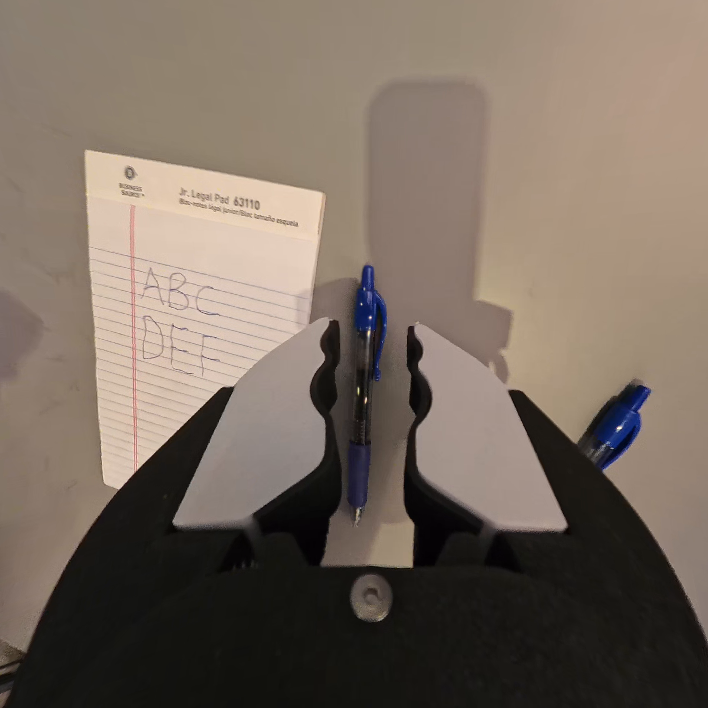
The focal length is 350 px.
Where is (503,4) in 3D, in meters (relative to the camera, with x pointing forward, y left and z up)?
(0.125, -0.055, 0.128)

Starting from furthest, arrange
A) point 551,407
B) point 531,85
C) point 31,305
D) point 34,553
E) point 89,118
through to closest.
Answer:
1. point 34,553
2. point 31,305
3. point 89,118
4. point 551,407
5. point 531,85

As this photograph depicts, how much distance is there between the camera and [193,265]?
0.614 feet

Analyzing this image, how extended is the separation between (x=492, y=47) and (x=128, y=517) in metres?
0.18

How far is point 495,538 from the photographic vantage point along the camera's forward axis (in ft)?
0.20

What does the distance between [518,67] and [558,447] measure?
141mm

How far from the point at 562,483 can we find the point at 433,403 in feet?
0.10

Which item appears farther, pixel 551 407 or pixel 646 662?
pixel 551 407

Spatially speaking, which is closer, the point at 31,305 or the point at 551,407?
the point at 551,407

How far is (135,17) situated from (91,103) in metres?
0.04

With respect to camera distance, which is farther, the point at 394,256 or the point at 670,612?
the point at 394,256

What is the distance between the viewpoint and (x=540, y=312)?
14.9 cm

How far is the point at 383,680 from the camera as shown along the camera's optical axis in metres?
0.04

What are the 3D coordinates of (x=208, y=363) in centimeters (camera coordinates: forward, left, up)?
(20.1, 8.0, -0.5)

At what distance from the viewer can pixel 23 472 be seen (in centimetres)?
27.1

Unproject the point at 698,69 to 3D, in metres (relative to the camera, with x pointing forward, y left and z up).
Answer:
(0.115, -0.121, 0.099)

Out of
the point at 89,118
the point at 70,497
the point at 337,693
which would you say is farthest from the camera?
the point at 70,497

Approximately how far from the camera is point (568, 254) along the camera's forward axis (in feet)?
0.46

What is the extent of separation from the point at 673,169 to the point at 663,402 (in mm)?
94

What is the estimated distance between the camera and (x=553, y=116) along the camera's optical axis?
0.13 metres

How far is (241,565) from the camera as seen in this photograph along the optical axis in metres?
0.06

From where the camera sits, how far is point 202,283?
0.19 metres
